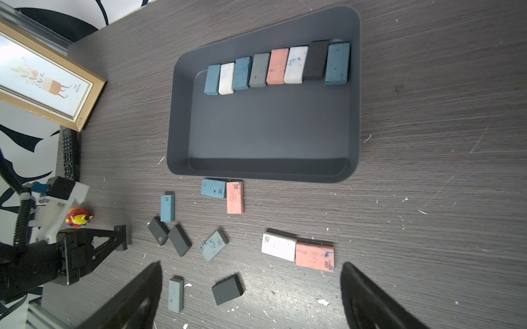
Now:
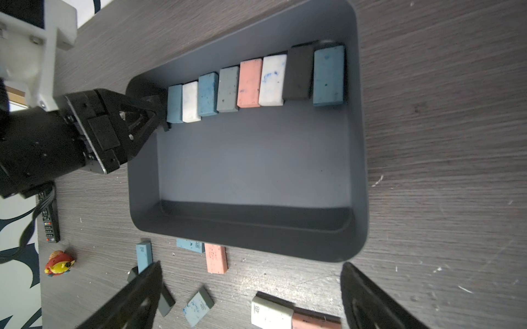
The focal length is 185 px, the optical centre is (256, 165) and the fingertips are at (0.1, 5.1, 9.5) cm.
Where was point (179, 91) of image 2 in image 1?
[217, 69]
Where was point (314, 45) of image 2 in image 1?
[329, 41]
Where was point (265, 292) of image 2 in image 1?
[274, 228]
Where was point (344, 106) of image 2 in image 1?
[347, 85]
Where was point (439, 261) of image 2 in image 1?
[406, 193]
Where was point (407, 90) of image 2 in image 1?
[390, 76]
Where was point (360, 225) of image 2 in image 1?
[352, 165]
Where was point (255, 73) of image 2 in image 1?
[283, 58]
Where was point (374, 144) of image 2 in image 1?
[366, 113]
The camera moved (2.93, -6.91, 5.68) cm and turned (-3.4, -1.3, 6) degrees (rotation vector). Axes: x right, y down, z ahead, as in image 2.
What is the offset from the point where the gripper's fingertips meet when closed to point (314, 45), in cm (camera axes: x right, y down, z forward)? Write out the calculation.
In image 1: (329, 41)
Lens distortion: small, but non-square pixels can throw off triangulation
Depth by eye ~ 17.0 cm
Right of the camera ~ 5.4 cm
Down from the camera ~ -10.3 cm
From the fingertips = (right, down, depth) - fingertips = (5.4, -10.3, 17.0) - (0.1, 5.1, 9.5) = (5.3, -15.4, 7.5) cm
If I closed now, would that point be between the fingertips? no
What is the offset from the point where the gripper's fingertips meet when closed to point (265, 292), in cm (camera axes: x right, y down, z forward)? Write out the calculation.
In image 1: (274, 228)
Lens distortion: small
With the camera's turn undone = (274, 228) rotated by (3.4, 1.3, -6) degrees = (284, 214)
Disparity in y = 214 - 292 = -78 px
Pixels from centre = 214 - 165 = 49 px
Depth = (focal length * move down - pixels from centre * move ahead) / disparity = (185 * (-6.91) - 49 * 5.68) / (-78) = (-1278.35 - 278.32) / (-78) = -1556.67 / (-78) = 20.0 cm
Right of the camera ~ 1.0 cm
Down from the camera ~ 12.9 cm
From the fingertips = (right, down, depth) - fingertips = (1.0, 12.9, 20.0) - (0.1, 5.1, 9.5) = (0.9, 7.8, 10.5) cm
If I closed now, would that point be between the fingertips? no
